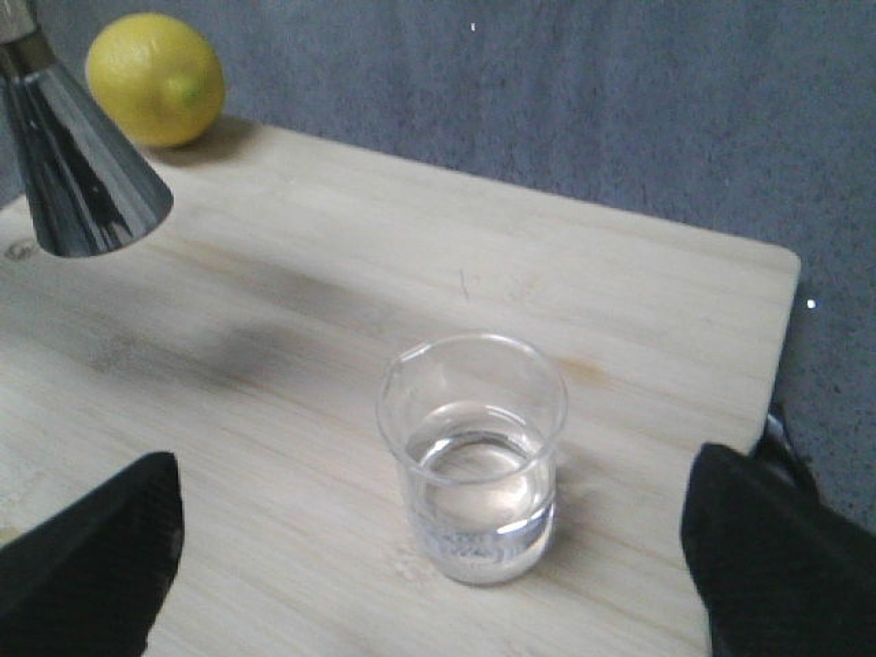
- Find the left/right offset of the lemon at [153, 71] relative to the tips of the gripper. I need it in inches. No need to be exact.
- Left: 6 inches
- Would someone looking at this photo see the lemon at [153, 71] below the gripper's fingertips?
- No
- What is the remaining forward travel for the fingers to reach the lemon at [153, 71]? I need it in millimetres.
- 259 millimetres
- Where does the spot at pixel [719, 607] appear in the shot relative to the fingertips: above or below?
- Below
